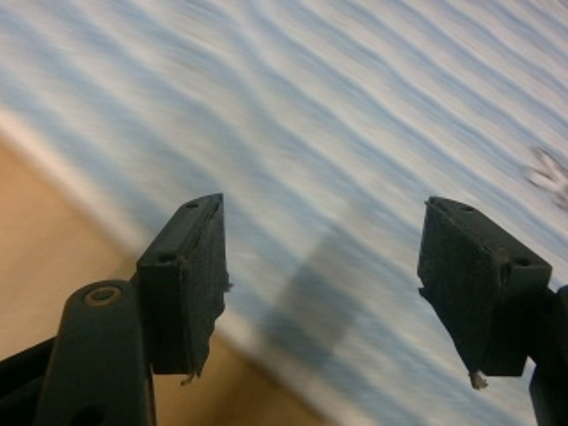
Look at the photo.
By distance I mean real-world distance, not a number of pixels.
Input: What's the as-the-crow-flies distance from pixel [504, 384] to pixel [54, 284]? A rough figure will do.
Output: 169 mm
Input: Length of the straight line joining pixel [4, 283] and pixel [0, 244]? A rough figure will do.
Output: 14 mm
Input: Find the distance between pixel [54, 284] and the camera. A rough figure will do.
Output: 135 mm
